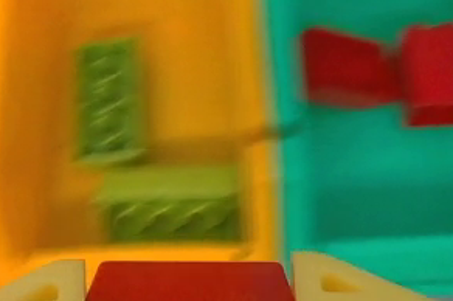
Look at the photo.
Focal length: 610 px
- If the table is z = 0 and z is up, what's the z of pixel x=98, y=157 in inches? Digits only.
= 1.2
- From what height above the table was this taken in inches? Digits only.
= 11.7
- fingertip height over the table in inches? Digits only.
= 7.8
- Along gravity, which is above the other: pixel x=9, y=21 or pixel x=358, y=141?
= pixel x=9, y=21
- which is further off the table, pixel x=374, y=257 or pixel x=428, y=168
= pixel x=374, y=257
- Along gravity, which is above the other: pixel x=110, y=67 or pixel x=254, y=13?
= pixel x=254, y=13
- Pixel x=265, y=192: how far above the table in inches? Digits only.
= 2.9
